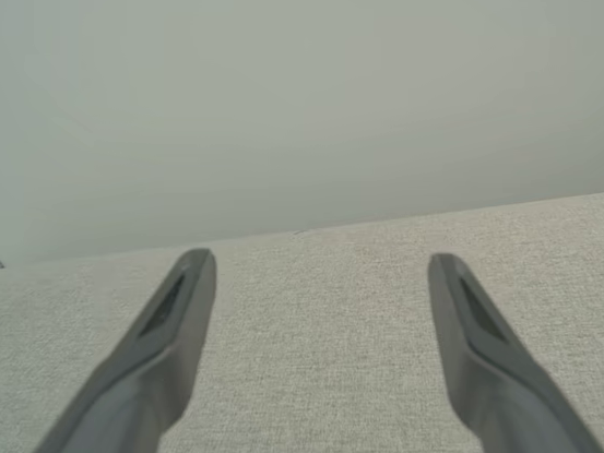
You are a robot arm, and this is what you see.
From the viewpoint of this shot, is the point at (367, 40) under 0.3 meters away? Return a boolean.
false
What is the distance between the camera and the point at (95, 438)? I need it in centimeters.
approx. 6.8 centimeters
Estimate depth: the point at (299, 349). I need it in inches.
approx. 12.4 inches
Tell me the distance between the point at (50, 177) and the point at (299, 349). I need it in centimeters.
approx. 60.9 centimeters
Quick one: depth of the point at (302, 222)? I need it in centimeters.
approx. 71.0 centimeters
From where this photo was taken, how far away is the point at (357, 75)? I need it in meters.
approx. 0.594 meters
